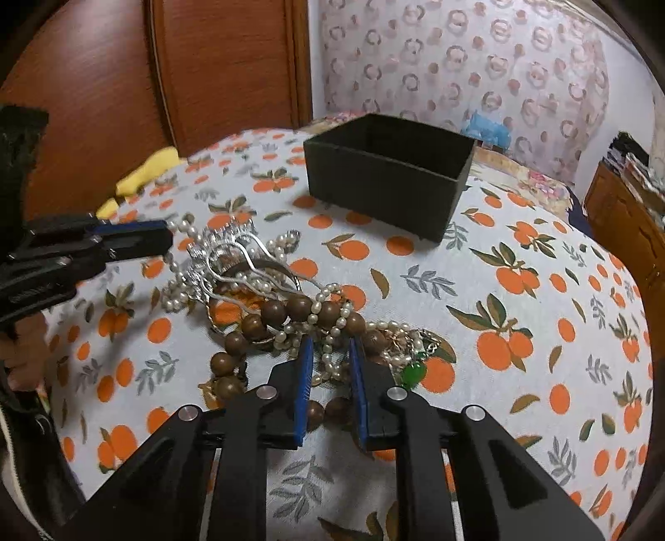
Q1. Which one's further back, the spot at (375, 299) or the spot at (228, 187)?
A1. the spot at (228, 187)

Q2. For the spot at (205, 396) and the spot at (219, 331), which is farther from the camera?
A2. the spot at (219, 331)

Q3. Is the camera closer to the spot at (318, 481) than to the spot at (476, 131)? Write 1 for yes and 0 for no.
A3. 1

Q4. Tell me how far it is between the spot at (370, 302) and the spot at (205, 396).
A4. 11.3 cm

